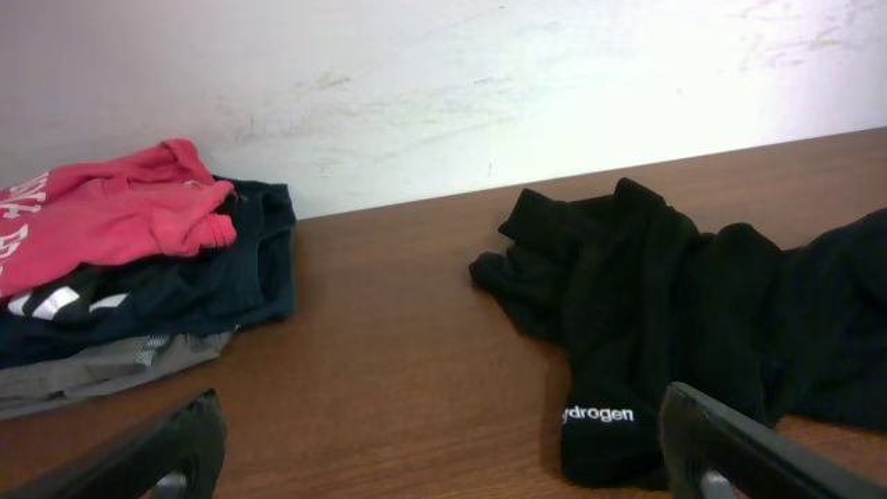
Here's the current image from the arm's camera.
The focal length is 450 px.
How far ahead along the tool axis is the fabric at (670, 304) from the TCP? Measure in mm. About 231 millimeters along the axis.
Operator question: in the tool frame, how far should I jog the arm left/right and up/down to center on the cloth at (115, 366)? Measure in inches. In gripper coordinates, pointing the fingers straight at the cloth at (115, 366) calls for a shift of 10.1 inches left and 6.4 inches down.
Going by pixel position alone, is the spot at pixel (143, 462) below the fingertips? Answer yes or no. Yes.
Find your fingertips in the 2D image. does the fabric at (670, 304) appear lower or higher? In the 2D image, the fabric at (670, 304) appears higher than the fingertips.
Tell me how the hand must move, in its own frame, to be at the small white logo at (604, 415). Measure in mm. Move 101 millimeters right, 145 millimeters down and 137 millimeters forward.
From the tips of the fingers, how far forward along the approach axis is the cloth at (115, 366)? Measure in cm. Still 20.1 centimeters.
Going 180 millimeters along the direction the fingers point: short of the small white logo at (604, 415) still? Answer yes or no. No
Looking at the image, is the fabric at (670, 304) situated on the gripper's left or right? The fabric at (670, 304)? right.
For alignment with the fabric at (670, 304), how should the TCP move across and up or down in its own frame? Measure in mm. The in-plane displacement from the gripper axis to the fabric at (670, 304) amounts to 179 millimeters right and 123 millimeters down.
